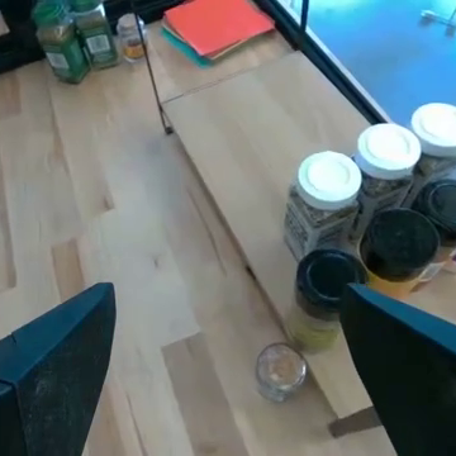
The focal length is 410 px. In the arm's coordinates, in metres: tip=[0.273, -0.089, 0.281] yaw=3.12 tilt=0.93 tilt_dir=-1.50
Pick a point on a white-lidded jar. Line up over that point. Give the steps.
White-lidded jar: pixel (388, 156)
Spot straight below the gripper: (242, 430)
Offset right in the image ~ 0.117 m
Offset up in the image ~ 0.164 m
Image right, in the arm's axes = (cos(yaw), sin(yaw)) = (cos(3.12), sin(3.12)) = (-1.000, 0.022)
Image up, in the arm's axes = (-sin(yaw), cos(yaw)) = (-0.022, -1.000)
Move = offset right * image right + offset up * image up = 0.117 * (-1.000, 0.022) + 0.164 * (-0.022, -1.000) = (-0.121, -0.161) m
Goal = tip + move = (0.273, -0.089) + (-0.121, -0.161) = (0.152, -0.250) m
Length of the move = sqrt((-0.121)**2 + (-0.161)**2) = 0.201 m
Already lined up (within 0.02 m)? 0.201 >= 0.02, so no
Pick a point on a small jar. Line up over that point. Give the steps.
Small jar: pixel (323, 191)
Spot straight below the gripper: (242, 430)
Offset right in the image ~ 0.067 m
Offset up in the image ~ 0.136 m
Image right, in the arm's axes = (cos(yaw), sin(yaw)) = (cos(3.12), sin(3.12)) = (-1.000, 0.022)
Image up, in the arm's axes = (-sin(yaw), cos(yaw)) = (-0.022, -1.000)
Move = offset right * image right + offset up * image up = 0.067 * (-1.000, 0.022) + 0.136 * (-0.022, -1.000) = (-0.070, -0.135) m
Goal = tip + move = (0.273, -0.089) + (-0.070, -0.135) = (0.203, -0.224) m
Length of the move = sqrt((-0.070)**2 + (-0.135)**2) = 0.152 m
Already lined up (within 0.02 m)? 0.152 >= 0.02, so no
